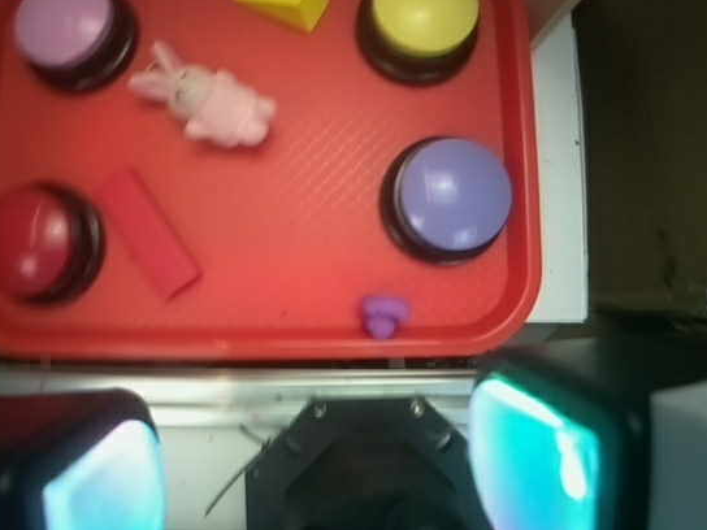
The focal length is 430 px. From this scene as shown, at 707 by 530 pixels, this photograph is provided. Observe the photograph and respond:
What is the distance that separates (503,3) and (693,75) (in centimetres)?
13.6

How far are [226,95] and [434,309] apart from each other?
19.7 cm

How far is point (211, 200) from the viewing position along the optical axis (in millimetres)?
289

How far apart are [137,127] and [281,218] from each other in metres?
0.121

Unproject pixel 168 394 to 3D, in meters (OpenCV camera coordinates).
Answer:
(-0.130, 0.091, 0.291)

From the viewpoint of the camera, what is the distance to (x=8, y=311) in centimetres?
27.5

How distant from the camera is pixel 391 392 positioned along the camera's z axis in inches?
11.92

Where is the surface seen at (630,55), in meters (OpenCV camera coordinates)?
(0.206, -0.155, 0.311)

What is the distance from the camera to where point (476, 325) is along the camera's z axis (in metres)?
0.307

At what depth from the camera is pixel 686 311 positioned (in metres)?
0.297

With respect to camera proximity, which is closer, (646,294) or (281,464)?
(281,464)

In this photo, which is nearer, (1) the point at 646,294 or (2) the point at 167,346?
(2) the point at 167,346

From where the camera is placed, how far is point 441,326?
0.306 m

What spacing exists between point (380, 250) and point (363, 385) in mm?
95

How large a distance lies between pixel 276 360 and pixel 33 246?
17.4cm

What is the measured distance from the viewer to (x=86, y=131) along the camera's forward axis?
28.2 centimetres

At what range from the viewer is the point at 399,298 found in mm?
296

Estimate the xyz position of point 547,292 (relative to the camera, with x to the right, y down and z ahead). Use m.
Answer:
(0.147, 0.021, 0.330)

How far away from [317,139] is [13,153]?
21.9 centimetres

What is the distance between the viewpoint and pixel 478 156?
28.6 centimetres
